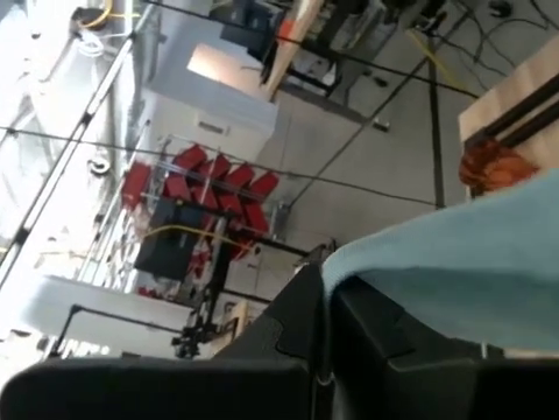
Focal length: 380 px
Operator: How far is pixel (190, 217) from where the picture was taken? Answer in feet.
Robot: 9.2
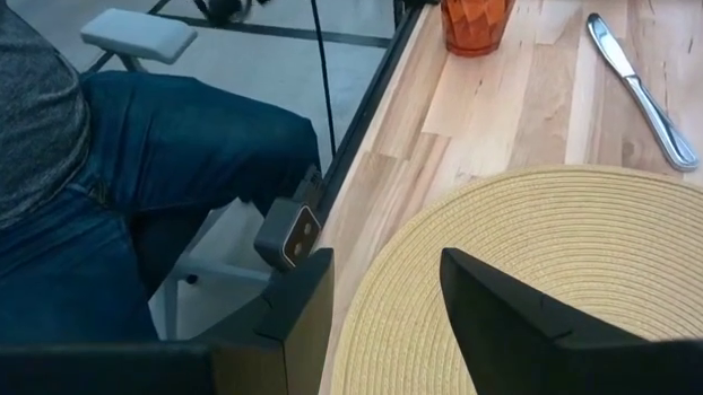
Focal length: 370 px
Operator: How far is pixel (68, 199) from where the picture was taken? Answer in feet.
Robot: 1.8
